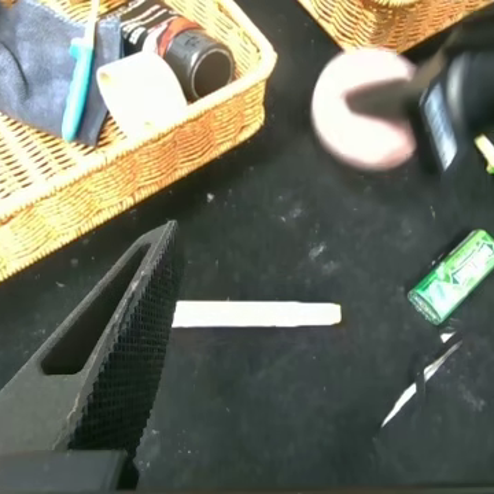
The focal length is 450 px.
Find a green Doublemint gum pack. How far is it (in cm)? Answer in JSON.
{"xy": [457, 275], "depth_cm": 32.7}
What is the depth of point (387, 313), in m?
0.323
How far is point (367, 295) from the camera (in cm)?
32.6
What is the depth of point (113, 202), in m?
0.301
